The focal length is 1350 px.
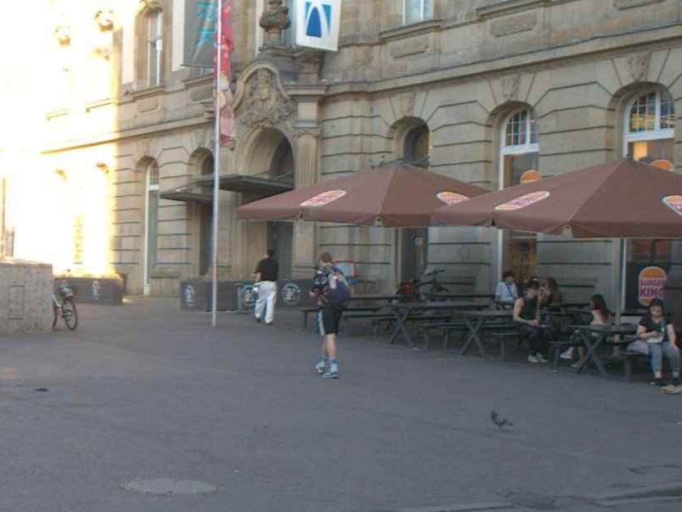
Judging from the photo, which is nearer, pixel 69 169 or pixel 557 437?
pixel 557 437

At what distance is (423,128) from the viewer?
35715 mm

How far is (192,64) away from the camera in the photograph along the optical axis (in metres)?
40.7

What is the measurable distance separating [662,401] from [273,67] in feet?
71.7

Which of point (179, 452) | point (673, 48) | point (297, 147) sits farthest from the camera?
point (297, 147)

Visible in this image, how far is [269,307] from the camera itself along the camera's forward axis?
29.7 m

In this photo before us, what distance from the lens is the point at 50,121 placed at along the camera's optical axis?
5415 centimetres

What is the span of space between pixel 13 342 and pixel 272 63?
16.8 metres

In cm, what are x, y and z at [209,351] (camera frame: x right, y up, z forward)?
(-222, -153, 2272)

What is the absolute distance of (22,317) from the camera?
1017 inches

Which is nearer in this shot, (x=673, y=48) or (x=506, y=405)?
(x=506, y=405)

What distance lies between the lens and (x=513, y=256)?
35.7m

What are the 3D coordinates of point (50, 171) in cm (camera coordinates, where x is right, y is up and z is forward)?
(-1170, 326, 5374)

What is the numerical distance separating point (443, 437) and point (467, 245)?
20048mm

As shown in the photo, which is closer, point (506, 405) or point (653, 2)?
point (506, 405)

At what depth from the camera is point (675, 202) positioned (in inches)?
895

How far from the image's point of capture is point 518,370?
70.2 ft

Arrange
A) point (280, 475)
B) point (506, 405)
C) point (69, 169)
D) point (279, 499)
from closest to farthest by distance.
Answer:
point (279, 499), point (280, 475), point (506, 405), point (69, 169)

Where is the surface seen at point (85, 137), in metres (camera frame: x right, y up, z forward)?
(-9.64, 4.29, 50.56)

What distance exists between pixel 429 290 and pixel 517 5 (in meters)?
7.01

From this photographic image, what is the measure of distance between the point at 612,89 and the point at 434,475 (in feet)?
65.2

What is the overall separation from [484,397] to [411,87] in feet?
59.5

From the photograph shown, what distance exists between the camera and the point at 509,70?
3198 centimetres
